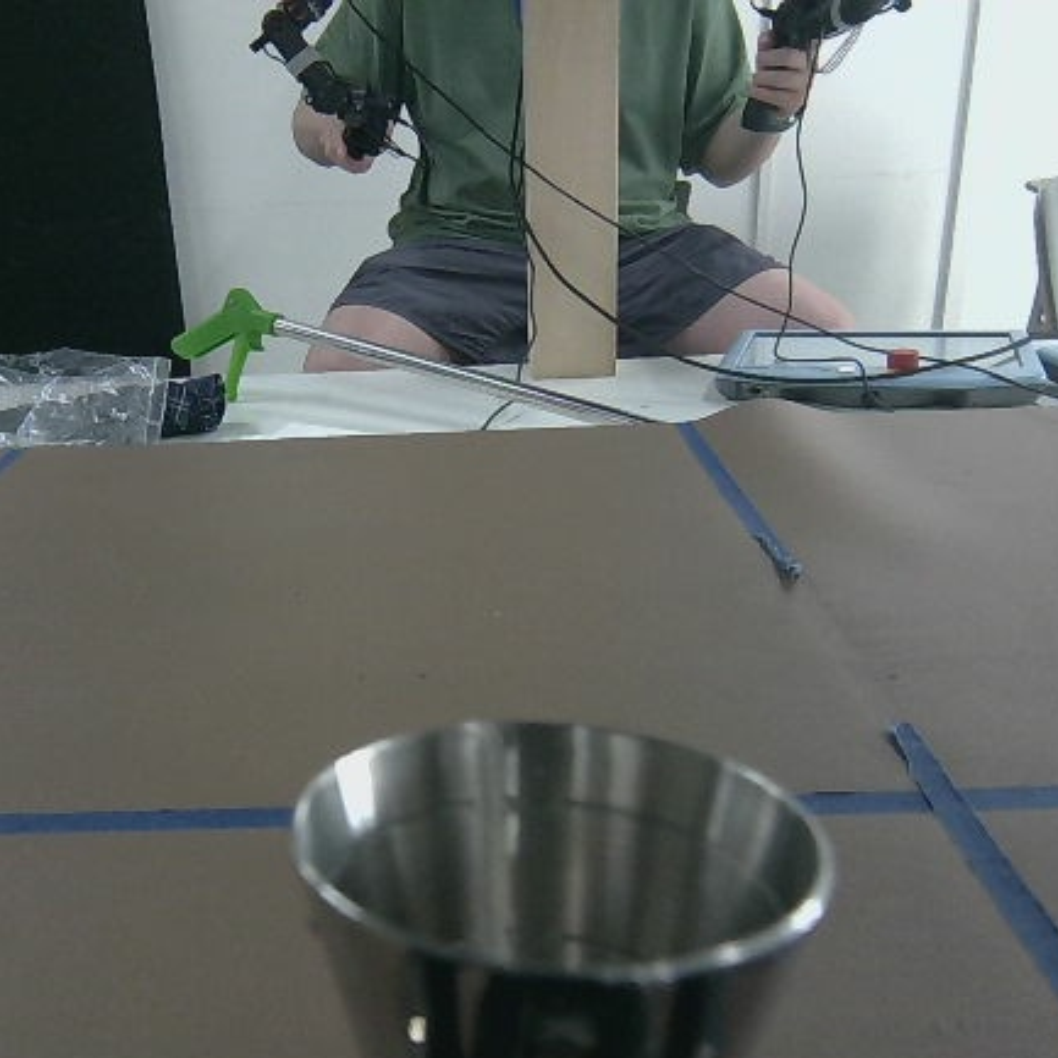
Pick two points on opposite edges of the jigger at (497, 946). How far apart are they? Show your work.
Actual span ~ 7.4 cm
Opposite edges: (326, 946), (790, 946)
Apparent span = 790 - 326 = 464 px
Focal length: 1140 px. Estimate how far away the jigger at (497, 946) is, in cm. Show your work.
Depth = focal length * actual span / apparent span = 1140 * 7.4 / 464 = 18.2 cm
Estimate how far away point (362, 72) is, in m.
1.594
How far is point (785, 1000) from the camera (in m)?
0.241
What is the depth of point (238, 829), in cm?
31.1
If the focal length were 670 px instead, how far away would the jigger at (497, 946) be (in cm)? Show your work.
Depth = focal length * actual span / apparent span = 670 * 7.4 / 464 = 10.7 cm
